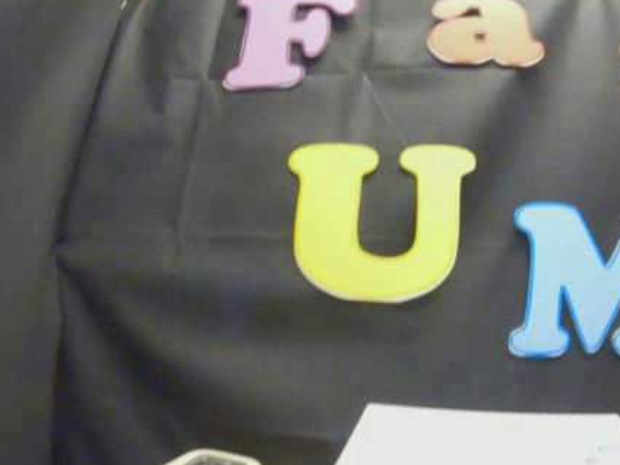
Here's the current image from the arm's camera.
- which nearer the spot at x=206, y=119 or the spot at x=616, y=429: spot at x=616, y=429
- which nearer the spot at x=106, y=462 or the spot at x=79, y=113: spot at x=106, y=462
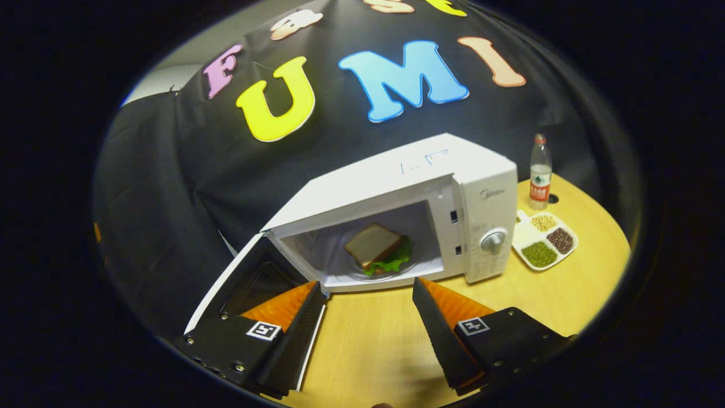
- which nearer the spot at x=308, y=315 or the spot at x=384, y=315: spot at x=308, y=315
- which nearer the spot at x=389, y=91 or the spot at x=265, y=144: spot at x=389, y=91
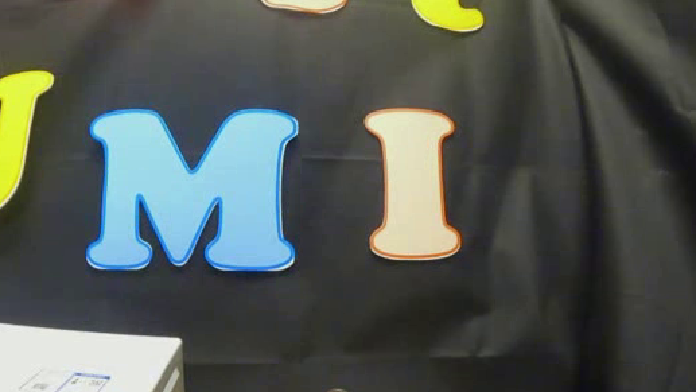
- which nearer the spot at x=650, y=283 or the spot at x=562, y=0: spot at x=650, y=283
